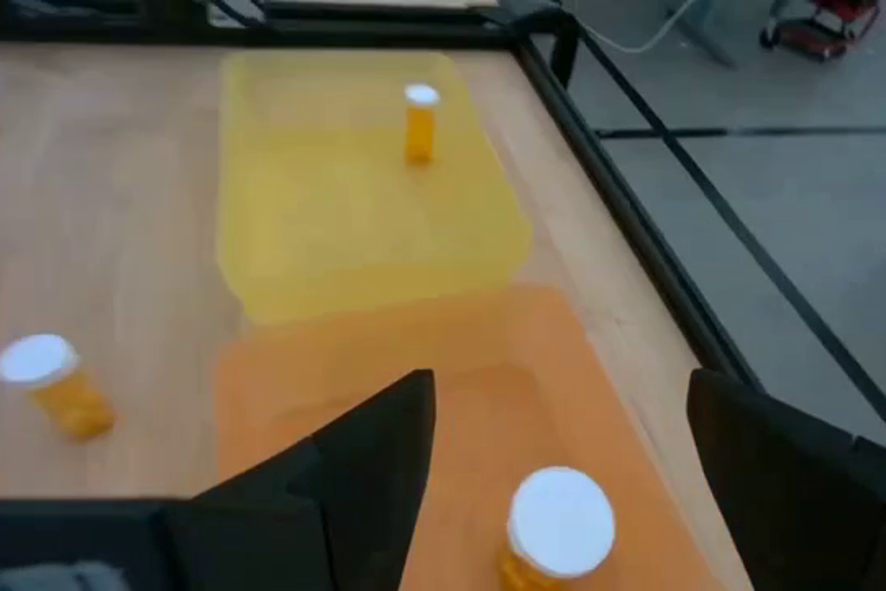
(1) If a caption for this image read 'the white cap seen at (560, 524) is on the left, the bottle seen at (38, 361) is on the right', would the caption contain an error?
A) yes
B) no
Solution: A
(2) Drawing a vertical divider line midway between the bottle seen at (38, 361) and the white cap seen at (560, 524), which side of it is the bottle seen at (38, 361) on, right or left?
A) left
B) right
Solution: A
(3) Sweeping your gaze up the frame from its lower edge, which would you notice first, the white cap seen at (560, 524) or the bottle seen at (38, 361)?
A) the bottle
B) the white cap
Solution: B
